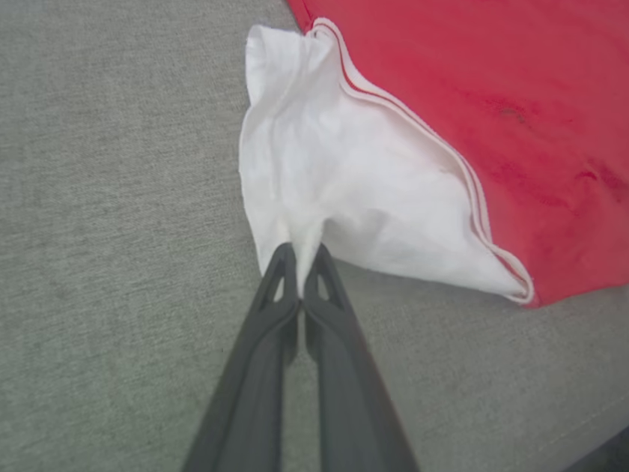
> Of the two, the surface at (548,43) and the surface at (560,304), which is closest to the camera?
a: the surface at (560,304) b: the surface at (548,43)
a
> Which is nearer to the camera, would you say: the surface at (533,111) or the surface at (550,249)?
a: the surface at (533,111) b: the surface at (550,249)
b
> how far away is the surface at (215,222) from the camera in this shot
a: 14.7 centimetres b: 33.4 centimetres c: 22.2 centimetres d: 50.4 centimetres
a
